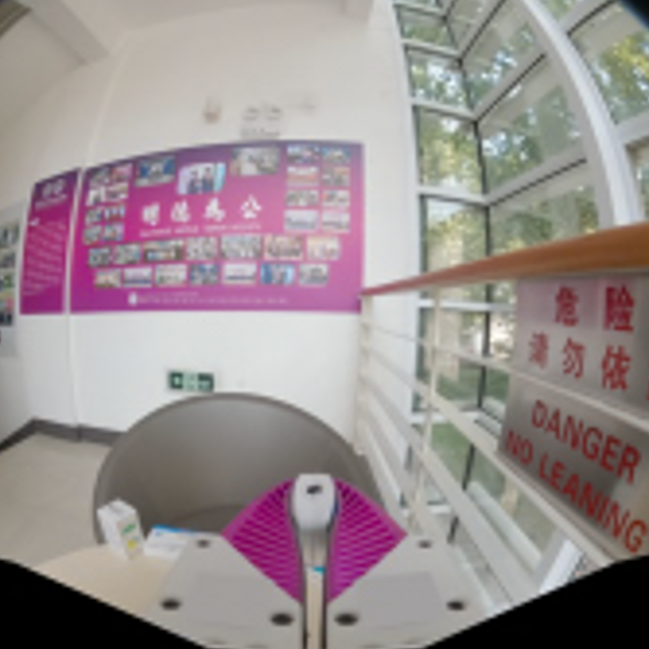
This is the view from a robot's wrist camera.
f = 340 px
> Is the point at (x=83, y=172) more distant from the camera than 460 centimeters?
no
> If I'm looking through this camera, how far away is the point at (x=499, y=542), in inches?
19.0 inches
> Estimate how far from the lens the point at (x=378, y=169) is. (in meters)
2.127 meters
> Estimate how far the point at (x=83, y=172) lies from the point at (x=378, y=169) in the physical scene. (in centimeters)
226.7 centimeters
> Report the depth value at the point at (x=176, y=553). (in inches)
13.7 inches
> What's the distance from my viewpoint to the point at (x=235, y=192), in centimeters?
207.7 centimeters
